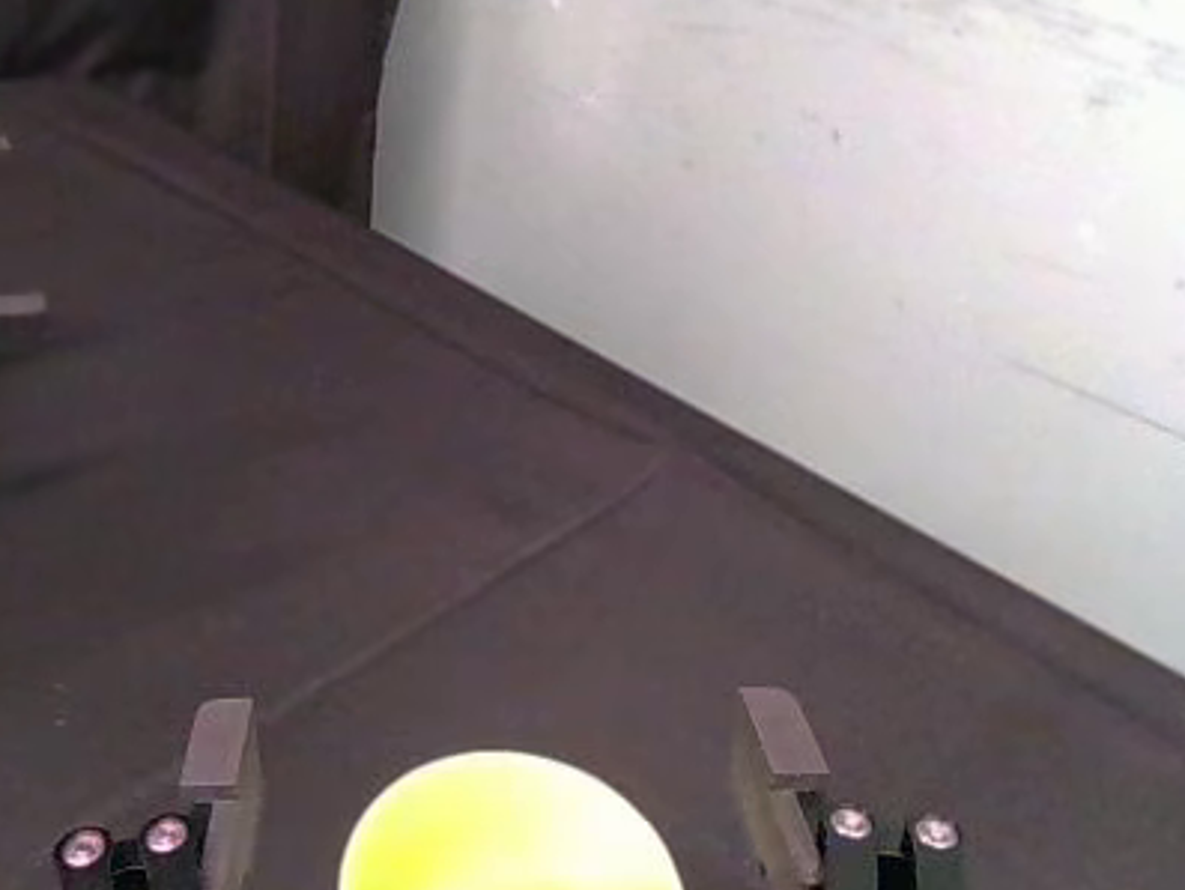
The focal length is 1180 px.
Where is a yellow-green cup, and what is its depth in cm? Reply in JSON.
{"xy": [491, 864], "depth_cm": 24.0}
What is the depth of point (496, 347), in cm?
56.6
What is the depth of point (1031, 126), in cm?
63.6
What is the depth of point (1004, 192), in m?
0.658
